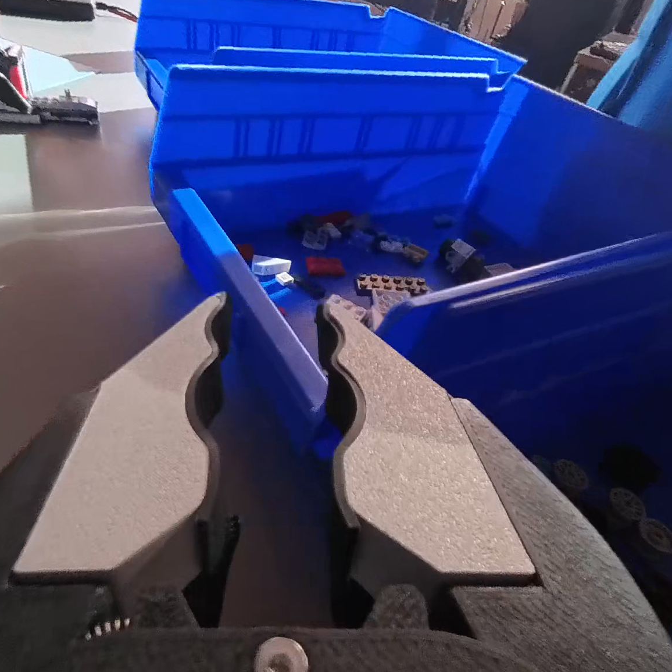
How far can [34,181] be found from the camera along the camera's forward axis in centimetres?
32.7

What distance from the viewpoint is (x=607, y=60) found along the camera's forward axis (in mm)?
1720

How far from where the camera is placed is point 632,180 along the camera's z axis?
1.102 ft

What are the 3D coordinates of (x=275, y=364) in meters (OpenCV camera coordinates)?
(-0.025, 0.012, 0.182)

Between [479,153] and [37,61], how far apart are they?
0.491 meters

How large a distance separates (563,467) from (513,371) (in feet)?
0.194

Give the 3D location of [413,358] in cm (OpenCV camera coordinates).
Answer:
(2.4, 0.8, 16.3)

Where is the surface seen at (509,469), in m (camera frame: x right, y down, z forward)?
(0.029, 0.023, 0.084)

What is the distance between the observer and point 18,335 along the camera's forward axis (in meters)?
0.222

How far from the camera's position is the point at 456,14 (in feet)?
9.641

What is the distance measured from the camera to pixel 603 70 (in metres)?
1.724

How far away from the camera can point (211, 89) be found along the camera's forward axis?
26.2 centimetres

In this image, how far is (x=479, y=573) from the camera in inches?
2.62

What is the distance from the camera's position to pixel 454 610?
0.207ft
